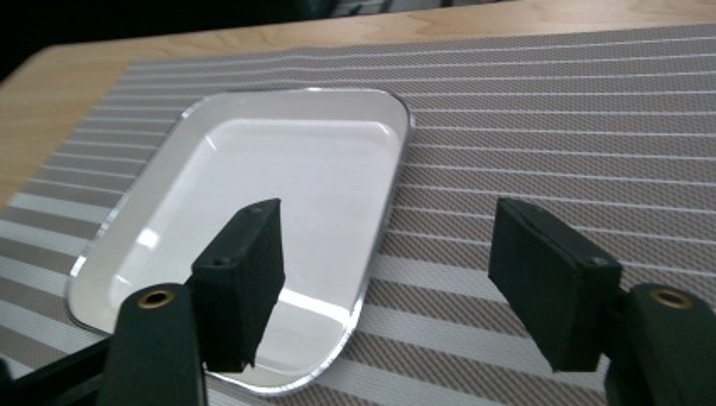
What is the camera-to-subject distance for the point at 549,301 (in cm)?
7.6

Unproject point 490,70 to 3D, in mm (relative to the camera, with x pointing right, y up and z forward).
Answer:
(75, 75, 207)

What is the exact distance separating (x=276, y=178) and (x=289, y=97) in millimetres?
52

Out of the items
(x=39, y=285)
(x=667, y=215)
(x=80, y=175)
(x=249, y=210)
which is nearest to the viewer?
(x=249, y=210)

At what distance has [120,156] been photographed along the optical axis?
0.265m

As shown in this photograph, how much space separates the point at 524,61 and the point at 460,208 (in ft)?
0.333

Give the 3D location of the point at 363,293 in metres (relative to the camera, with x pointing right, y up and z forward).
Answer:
(0.003, -0.035, 0.142)

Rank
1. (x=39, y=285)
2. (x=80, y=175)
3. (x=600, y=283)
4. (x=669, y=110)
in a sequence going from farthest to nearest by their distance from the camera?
(x=80, y=175), (x=39, y=285), (x=669, y=110), (x=600, y=283)

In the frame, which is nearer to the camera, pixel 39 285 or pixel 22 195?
pixel 39 285

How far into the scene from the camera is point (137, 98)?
0.305 m

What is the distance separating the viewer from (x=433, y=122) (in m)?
0.198

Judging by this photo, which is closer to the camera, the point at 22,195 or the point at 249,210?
the point at 249,210

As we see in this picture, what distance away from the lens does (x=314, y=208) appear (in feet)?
0.616

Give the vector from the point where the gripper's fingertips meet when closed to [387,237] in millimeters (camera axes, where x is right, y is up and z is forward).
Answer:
(5, -9, 55)

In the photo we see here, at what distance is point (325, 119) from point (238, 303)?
0.548 ft

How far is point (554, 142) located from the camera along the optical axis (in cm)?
16.9

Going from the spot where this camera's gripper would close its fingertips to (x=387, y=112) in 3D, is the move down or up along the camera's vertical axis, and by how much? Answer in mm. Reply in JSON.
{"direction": "up", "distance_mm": 56}

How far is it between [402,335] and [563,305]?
0.080m

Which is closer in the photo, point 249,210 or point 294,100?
point 249,210

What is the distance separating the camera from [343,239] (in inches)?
6.80

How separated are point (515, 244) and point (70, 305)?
0.638ft

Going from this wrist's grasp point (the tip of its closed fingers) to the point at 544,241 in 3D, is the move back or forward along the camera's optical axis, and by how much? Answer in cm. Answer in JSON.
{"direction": "back", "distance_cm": 3.5}

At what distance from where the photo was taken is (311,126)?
0.223m

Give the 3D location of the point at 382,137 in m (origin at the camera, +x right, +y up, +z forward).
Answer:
(0.014, 0.035, 0.201)

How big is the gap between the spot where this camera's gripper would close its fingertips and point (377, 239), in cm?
4.1

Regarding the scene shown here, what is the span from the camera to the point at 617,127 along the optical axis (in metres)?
0.165

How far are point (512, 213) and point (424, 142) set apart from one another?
10.7cm
